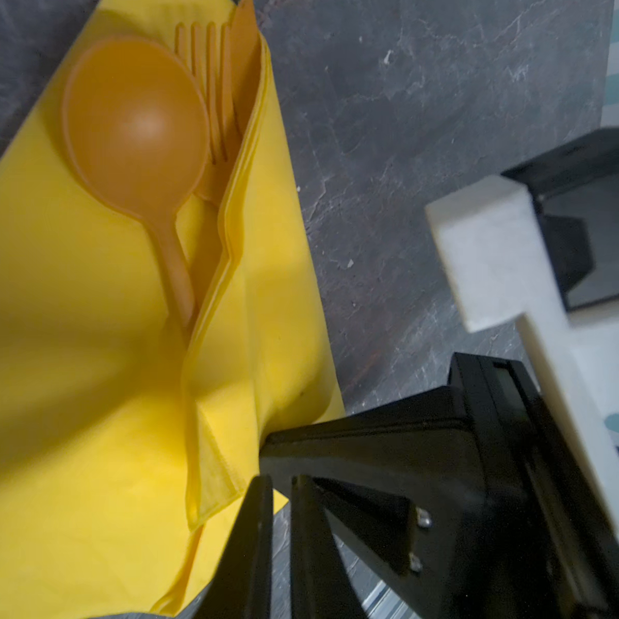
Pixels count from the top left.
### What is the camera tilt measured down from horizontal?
47 degrees

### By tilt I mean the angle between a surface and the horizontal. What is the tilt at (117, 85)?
11 degrees

